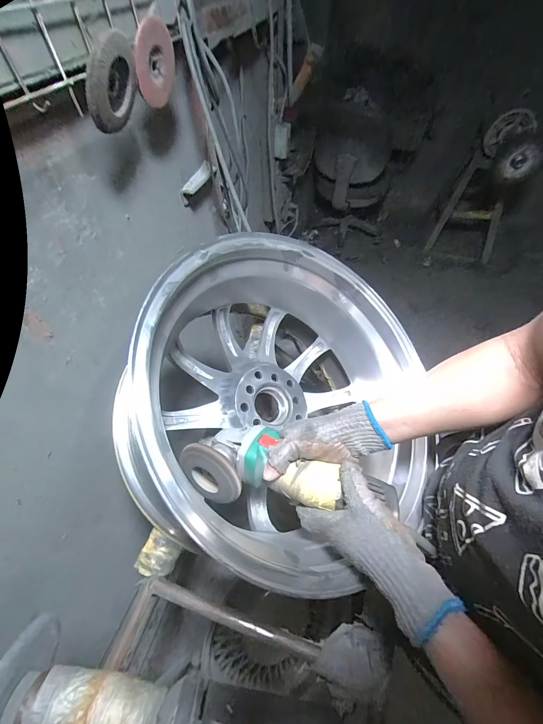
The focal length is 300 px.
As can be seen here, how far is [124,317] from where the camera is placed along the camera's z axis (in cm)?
57.3

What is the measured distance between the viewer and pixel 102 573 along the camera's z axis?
26.83 inches

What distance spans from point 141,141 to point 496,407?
2.124ft

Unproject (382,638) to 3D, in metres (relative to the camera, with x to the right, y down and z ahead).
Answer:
(0.139, 0.344, 0.374)

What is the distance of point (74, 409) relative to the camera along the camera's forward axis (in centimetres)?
52.1

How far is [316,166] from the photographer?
149.5cm

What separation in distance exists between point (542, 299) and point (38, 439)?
7.399 ft

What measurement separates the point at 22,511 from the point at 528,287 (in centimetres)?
227.2

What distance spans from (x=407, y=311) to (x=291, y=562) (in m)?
1.693

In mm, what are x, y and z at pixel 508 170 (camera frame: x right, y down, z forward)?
(970, -784, 1225)

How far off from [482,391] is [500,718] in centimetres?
27.1

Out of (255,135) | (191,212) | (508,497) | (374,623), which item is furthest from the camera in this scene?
(255,135)

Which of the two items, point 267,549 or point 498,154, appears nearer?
point 267,549

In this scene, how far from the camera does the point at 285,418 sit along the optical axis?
1.757 ft

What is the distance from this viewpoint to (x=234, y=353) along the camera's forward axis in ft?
1.873

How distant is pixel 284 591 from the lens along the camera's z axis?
297 millimetres

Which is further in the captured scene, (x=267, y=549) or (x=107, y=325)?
(x=107, y=325)

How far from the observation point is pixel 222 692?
33.7 centimetres

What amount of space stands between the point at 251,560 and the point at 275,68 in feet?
4.115

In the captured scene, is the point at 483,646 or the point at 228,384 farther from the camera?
the point at 228,384

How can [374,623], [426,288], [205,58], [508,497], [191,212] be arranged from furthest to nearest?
[426,288]
[191,212]
[205,58]
[374,623]
[508,497]

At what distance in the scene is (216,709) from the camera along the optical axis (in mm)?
317

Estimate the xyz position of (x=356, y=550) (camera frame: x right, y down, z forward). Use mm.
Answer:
(88, 196, 312)
